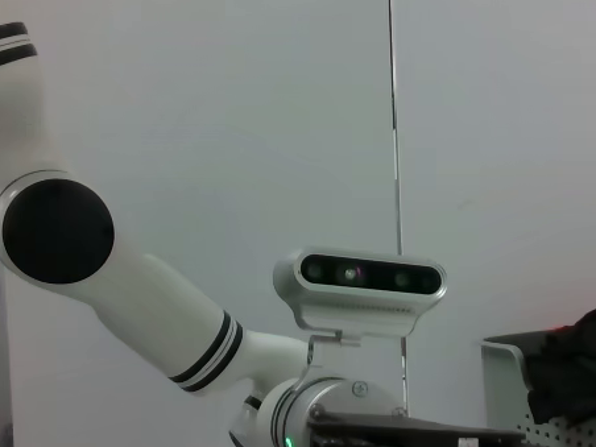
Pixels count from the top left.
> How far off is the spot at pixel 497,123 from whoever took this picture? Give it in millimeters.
It's about 846 mm away.
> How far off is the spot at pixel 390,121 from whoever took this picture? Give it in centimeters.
I'd say 84.1 cm.
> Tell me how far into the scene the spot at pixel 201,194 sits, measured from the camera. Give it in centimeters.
84.1 cm or so.
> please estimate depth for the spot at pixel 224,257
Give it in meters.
About 0.842 m.
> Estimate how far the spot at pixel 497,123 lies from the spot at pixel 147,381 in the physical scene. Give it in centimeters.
45.9 cm or so.
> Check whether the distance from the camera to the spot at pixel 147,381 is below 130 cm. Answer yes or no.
Yes
